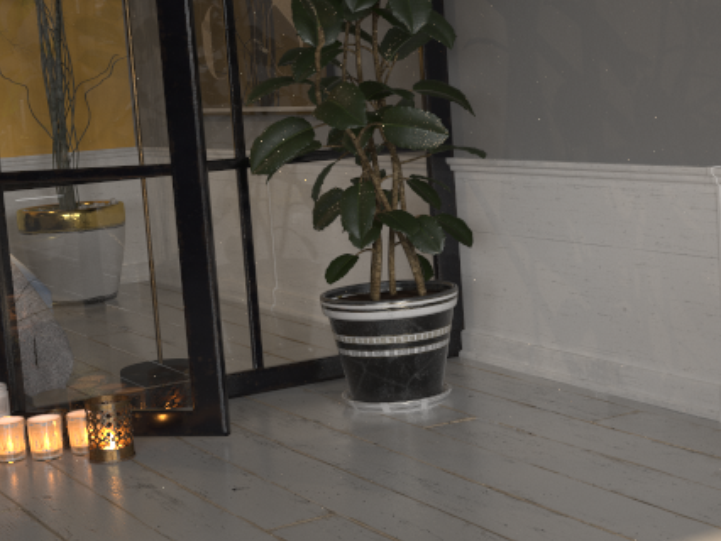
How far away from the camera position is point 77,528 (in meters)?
3.04

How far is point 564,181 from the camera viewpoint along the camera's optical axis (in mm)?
3923

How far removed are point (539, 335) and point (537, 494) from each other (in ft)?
3.87

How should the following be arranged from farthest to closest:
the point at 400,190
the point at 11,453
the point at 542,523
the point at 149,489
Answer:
the point at 400,190 → the point at 11,453 → the point at 149,489 → the point at 542,523

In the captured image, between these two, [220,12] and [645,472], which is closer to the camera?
[645,472]

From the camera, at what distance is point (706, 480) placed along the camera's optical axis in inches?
117

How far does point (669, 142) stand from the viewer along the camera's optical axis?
3.52m

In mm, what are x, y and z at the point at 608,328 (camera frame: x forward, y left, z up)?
(3833, -641, -151)

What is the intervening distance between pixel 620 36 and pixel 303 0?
0.79 m

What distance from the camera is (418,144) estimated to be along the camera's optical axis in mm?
3594

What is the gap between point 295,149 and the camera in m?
3.59

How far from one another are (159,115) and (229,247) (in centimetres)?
61

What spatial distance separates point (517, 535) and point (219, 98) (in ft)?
5.75

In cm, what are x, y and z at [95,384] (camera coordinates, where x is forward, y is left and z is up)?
(376, 64, -28)

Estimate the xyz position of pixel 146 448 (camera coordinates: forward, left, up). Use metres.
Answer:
(3.65, 0.51, -0.43)

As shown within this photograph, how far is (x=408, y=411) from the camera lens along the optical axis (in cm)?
381

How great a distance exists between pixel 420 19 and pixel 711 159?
76cm

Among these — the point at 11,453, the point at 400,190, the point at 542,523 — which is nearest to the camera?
the point at 542,523

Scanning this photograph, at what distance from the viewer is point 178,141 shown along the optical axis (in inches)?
141

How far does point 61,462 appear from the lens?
359cm

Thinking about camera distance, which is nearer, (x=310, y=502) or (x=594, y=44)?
(x=310, y=502)

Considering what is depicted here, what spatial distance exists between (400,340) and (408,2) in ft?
2.76

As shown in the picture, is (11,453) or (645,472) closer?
(645,472)
